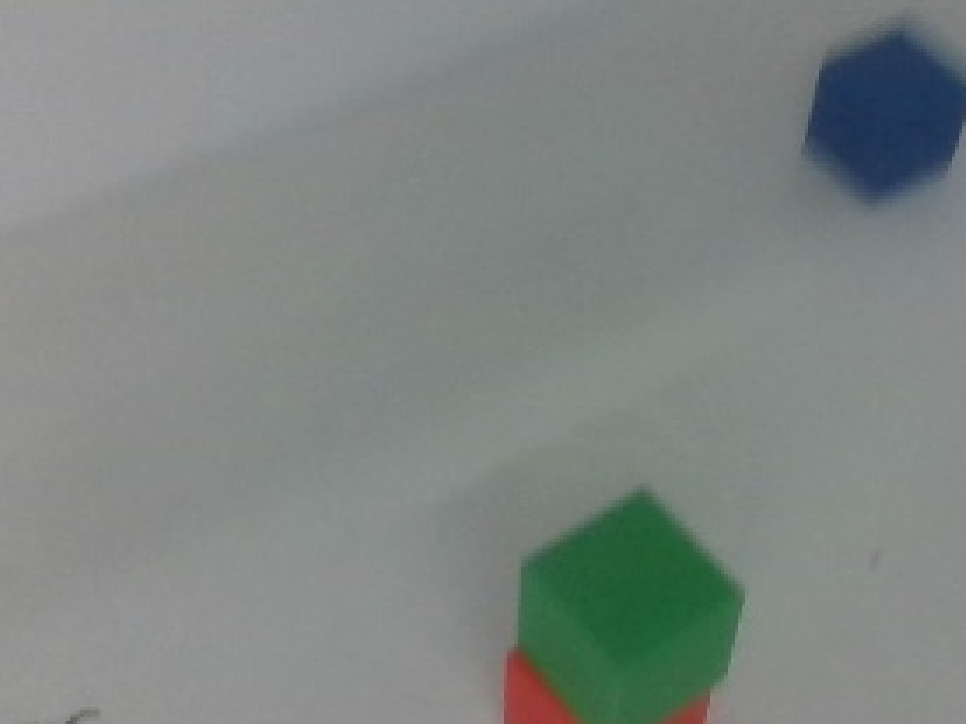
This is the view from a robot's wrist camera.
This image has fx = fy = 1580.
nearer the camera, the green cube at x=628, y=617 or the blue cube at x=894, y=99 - the green cube
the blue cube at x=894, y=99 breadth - 71 mm
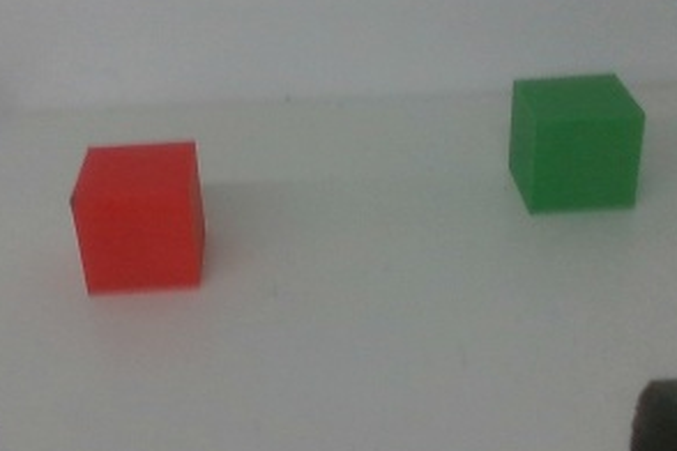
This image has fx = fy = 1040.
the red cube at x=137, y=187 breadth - 54 mm
